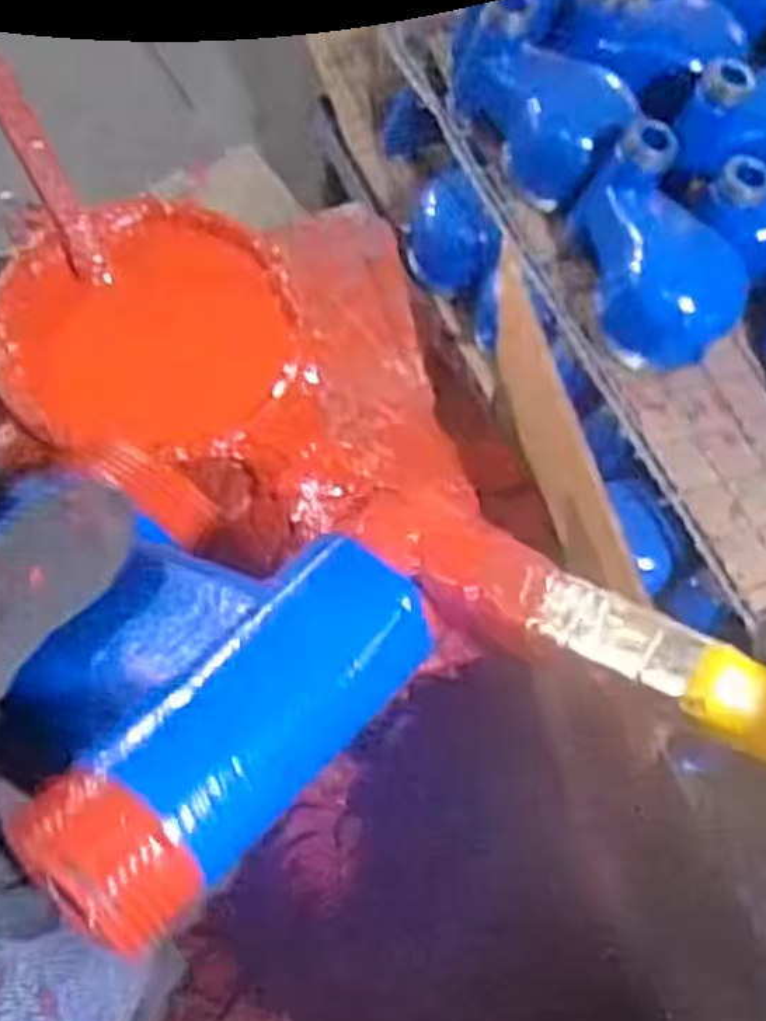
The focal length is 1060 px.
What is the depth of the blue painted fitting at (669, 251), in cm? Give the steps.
Edges: (600, 168), (703, 357)
Physical span ≈ 13.5 cm
Span in pixels = sqrt((703 - 600)^2 + (357 - 168)^2) = 215 px
Distance = focal length * physical span / span in pixels = 1060 * 13.5 / 215 = 66.6 cm
